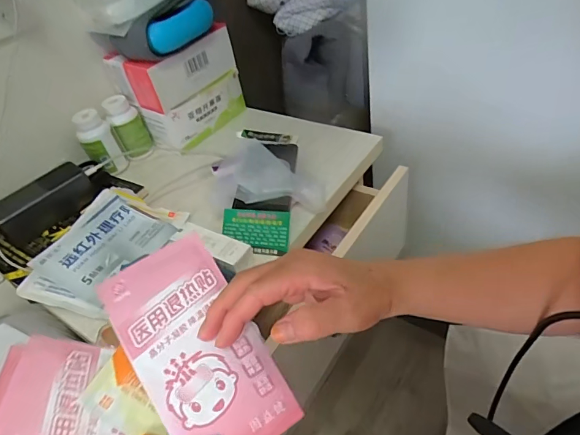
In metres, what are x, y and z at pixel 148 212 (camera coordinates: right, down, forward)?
(-0.199, -0.006, 0.582)

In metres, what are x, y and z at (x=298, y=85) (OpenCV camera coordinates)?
(0.018, -0.265, 0.828)

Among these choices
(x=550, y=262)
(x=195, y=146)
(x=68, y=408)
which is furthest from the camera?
(x=195, y=146)

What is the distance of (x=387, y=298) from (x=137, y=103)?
1.803ft

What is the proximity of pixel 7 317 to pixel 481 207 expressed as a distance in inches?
28.29

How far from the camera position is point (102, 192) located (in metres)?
0.598

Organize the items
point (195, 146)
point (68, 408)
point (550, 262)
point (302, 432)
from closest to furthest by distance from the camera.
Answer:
point (68, 408) → point (550, 262) → point (195, 146) → point (302, 432)

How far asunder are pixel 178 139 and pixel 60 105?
17.5 cm

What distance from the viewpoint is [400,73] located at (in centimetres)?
56.1

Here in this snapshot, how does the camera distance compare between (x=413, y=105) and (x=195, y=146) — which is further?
(x=195, y=146)

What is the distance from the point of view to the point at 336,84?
813 mm

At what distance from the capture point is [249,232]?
507mm

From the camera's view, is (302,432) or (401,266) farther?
(302,432)

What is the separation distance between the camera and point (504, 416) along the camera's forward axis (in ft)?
1.661

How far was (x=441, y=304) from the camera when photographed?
13.07 inches

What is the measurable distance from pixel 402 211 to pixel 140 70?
1.648 feet

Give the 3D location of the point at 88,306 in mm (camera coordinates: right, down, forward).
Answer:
(-232, 103, 474)

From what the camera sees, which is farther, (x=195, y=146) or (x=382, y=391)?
(x=382, y=391)

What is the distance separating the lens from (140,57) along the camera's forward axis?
0.582 meters

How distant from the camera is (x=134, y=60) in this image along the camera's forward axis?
590 mm

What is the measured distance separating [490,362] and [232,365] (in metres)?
0.395

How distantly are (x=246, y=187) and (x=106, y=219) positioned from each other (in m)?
0.193

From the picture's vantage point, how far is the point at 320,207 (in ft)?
1.762
